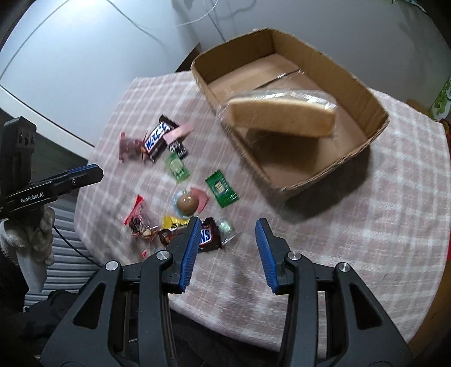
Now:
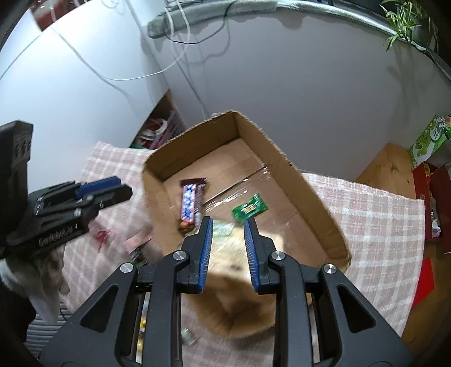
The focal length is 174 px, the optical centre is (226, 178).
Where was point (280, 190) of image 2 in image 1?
[315, 84]
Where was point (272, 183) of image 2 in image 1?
[307, 79]
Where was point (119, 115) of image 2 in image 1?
[154, 58]
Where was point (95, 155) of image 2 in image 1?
[133, 87]
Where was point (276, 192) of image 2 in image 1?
[312, 85]
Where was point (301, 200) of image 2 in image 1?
[334, 84]
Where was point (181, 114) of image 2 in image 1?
hidden
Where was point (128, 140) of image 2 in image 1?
hidden
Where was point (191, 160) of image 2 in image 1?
[233, 67]
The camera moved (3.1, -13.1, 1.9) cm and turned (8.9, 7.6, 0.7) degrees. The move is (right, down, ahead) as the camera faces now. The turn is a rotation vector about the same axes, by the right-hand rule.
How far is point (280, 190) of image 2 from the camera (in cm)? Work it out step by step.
In image 1: (315, 84)
Lens distortion: too large to triangulate
Depth ≈ 23.9 cm
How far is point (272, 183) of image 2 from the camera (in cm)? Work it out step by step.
In image 1: (307, 79)
Lens distortion: too large to triangulate
Depth ≈ 24.6 cm
